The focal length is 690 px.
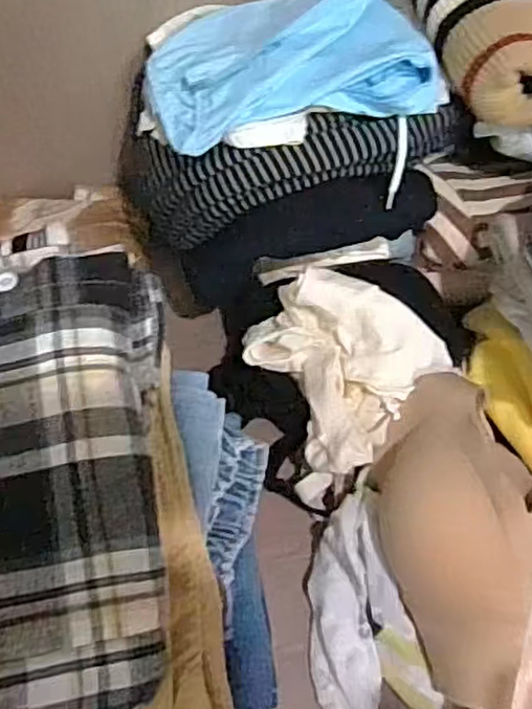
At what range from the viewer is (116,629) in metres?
0.31

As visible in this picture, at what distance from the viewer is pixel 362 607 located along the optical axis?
0.50 meters

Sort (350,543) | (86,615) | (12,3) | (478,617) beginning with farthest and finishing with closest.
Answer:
(12,3), (350,543), (478,617), (86,615)

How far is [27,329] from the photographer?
13.93 inches

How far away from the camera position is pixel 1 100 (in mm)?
641

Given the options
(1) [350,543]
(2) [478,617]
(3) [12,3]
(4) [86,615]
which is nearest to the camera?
(4) [86,615]

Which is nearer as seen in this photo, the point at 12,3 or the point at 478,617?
the point at 478,617

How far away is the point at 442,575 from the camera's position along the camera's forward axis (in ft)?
1.55

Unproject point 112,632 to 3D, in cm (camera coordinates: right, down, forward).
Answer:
(-6.6, 11.7, 31.2)

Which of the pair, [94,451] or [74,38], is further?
[74,38]

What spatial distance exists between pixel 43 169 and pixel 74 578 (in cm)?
49.7

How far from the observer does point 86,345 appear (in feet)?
1.15

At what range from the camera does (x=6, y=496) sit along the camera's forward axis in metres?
0.34

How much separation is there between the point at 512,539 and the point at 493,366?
16.3 centimetres

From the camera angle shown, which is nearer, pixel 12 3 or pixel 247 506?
pixel 247 506

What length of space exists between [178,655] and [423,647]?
19.7cm

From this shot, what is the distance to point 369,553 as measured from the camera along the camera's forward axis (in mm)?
507

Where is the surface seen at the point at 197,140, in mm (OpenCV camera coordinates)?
(-50, -158, 491)

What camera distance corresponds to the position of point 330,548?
20.31 inches

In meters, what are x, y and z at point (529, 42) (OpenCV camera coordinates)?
(0.179, -0.214, 0.454)

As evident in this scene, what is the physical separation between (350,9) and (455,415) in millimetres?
309

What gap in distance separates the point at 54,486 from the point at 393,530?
10.14 inches
